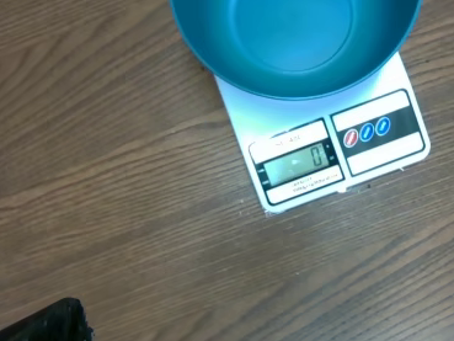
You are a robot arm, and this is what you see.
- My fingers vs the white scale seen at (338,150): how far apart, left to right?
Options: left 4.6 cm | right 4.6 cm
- right 4.6 cm
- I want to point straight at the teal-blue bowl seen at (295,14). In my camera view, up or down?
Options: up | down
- up
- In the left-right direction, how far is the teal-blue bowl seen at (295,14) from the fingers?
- Right 1.0 cm
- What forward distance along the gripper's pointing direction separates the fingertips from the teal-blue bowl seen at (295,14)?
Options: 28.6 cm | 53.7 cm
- 28.6 cm
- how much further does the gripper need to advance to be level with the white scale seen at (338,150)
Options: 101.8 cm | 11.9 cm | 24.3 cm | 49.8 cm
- 24.3 cm
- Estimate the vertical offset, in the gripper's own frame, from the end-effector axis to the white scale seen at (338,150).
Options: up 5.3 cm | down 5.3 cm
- down 5.3 cm
